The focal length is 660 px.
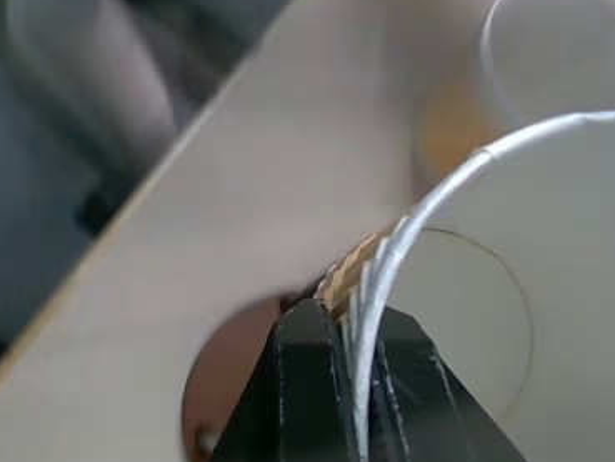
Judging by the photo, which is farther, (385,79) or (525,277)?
(385,79)

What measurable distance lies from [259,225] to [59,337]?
96mm

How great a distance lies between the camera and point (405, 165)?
12.47 inches

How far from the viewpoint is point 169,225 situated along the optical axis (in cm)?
28.0

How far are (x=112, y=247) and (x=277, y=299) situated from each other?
0.073m

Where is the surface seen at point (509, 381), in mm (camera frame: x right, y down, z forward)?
(47, 35, 154)

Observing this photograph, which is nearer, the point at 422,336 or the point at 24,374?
the point at 422,336

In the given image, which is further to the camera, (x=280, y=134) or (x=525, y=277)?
(x=280, y=134)

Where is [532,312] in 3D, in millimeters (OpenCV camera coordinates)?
(49, 18, 145)

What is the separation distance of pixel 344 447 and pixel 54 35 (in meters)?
0.463

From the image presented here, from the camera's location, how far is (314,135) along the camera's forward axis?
0.308 m

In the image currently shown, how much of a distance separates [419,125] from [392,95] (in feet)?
0.065

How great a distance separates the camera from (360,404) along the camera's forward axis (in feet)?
0.222

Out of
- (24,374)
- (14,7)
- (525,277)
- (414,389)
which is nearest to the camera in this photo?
(414,389)

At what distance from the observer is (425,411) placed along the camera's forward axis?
0.215 feet

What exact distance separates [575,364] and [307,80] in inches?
8.21

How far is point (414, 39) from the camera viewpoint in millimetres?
338

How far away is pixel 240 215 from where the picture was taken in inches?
11.39

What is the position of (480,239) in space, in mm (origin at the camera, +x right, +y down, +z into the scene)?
(34, 2, 133)

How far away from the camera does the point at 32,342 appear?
0.833ft

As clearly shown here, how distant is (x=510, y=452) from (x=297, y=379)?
0.022 m

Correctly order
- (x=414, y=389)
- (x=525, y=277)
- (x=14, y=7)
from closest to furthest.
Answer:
(x=414, y=389) < (x=525, y=277) < (x=14, y=7)

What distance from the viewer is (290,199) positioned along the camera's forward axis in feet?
0.975
